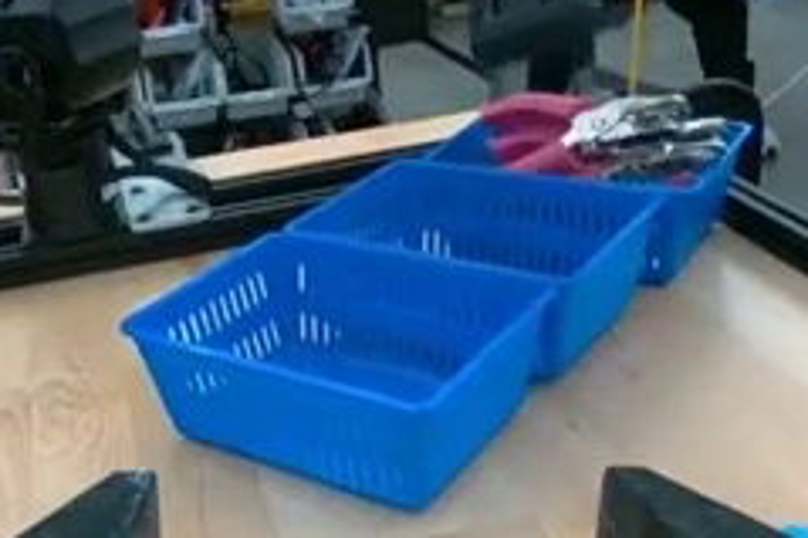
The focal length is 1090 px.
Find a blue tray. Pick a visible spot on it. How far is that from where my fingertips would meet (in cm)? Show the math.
Where the fingertips would meet: at (378, 507), depth ≈ 10.9 cm
Blue tray: at (316, 306), depth ≈ 53.2 cm
Ahead = object depth − fingertip depth = 53.2 − 10.9 = 42.3 cm
Right of the fingertips ≈ 1.0 cm
Down from the fingertips ≈ -2.6 cm
Total distance = √(ahead² + right² + down²) = √(42.3² + 1.0² + (-2.6)²) = 42.4 cm
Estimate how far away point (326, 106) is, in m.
2.360
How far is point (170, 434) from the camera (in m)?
0.490
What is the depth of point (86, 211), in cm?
66.5
